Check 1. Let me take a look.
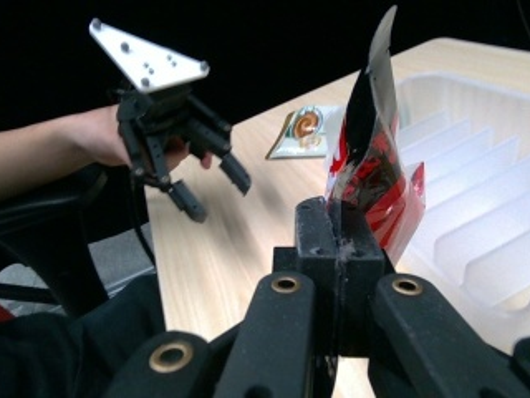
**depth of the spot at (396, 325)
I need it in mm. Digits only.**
59

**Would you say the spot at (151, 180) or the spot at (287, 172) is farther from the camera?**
spot at (287, 172)

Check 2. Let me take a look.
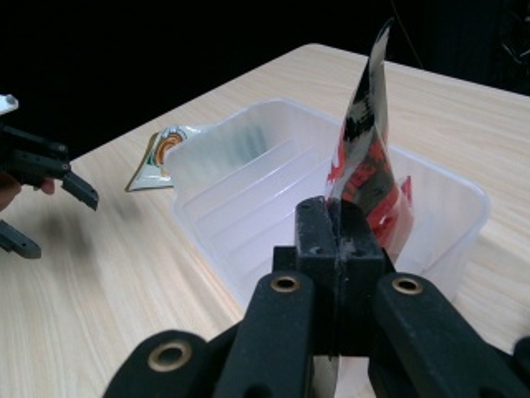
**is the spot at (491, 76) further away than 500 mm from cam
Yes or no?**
Yes

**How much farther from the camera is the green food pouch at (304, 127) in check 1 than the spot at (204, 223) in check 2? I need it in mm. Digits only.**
218

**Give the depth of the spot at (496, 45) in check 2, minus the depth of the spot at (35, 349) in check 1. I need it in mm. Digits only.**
849

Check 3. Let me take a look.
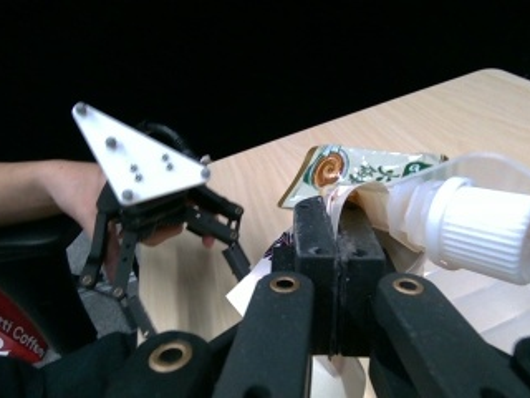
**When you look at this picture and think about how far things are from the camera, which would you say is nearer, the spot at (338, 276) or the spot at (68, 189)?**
spot at (338, 276)

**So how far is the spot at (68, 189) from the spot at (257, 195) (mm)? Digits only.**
209

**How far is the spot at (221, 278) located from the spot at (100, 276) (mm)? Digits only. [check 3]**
125

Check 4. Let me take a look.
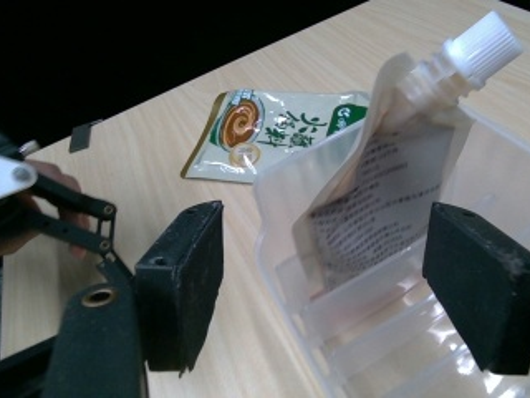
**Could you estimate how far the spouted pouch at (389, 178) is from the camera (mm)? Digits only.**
155

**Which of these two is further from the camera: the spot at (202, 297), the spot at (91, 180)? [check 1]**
spot at (91, 180)

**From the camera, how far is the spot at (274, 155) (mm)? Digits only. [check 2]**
332

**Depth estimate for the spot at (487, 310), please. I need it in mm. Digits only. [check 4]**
70

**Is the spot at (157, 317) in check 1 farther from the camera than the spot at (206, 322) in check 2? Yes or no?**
Yes

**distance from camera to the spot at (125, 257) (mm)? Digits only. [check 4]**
303

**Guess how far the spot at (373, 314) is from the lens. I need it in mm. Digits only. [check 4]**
215

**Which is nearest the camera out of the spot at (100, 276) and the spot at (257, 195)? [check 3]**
spot at (100, 276)

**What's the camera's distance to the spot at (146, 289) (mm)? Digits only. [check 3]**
381

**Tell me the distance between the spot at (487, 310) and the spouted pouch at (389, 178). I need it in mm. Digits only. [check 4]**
91

